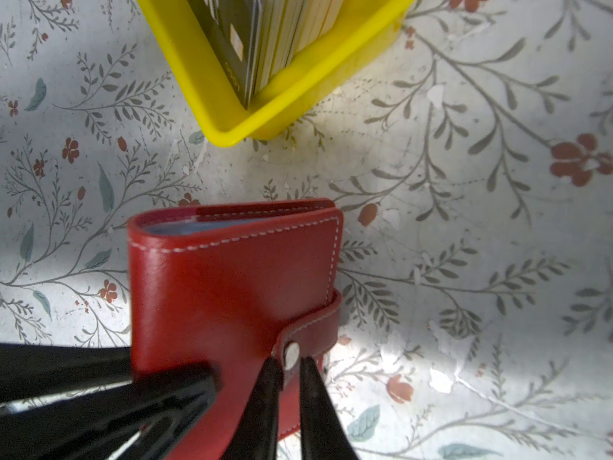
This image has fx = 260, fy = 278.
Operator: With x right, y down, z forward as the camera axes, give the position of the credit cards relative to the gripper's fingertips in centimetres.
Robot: [-1.5, -11.6, 0.2]
